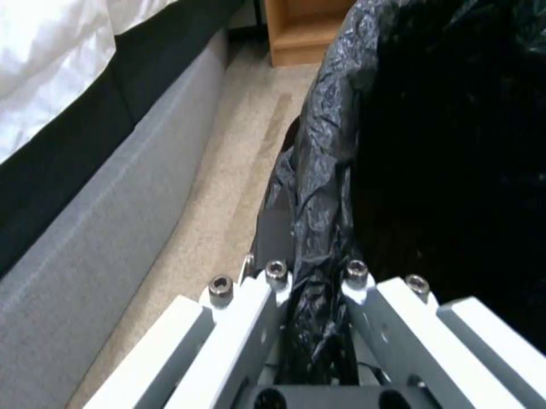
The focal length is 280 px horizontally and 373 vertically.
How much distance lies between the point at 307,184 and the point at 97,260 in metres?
0.449

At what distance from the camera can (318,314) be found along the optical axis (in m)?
0.094

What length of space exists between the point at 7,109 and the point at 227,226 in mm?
384

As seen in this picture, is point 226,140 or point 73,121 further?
point 226,140

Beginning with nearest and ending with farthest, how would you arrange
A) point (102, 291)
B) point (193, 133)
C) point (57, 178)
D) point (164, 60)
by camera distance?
point (57, 178) < point (102, 291) < point (164, 60) < point (193, 133)

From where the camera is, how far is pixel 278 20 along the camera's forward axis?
1.139 m

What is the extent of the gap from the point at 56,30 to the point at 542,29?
442mm

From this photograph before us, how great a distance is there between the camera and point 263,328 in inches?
3.24

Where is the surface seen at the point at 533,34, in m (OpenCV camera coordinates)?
(0.133, -0.065, 0.140)

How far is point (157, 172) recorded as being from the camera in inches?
22.34

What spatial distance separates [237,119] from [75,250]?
0.594m

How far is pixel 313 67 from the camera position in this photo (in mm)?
1065

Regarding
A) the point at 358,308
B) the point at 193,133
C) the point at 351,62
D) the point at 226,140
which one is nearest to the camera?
the point at 358,308

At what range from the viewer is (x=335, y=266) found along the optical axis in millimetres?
99

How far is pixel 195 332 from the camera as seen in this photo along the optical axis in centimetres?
7.6

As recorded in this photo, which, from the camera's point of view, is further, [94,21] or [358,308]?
[94,21]

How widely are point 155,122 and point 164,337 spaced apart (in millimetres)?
570

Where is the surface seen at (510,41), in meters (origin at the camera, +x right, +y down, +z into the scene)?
(0.131, -0.067, 0.151)

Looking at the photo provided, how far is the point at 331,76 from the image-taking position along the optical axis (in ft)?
0.415

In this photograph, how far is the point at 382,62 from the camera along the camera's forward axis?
150 millimetres

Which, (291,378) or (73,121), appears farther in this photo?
(73,121)

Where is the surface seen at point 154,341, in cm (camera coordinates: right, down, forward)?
(-3.0, 2.6, 6.9)

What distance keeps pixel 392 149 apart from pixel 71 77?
395mm
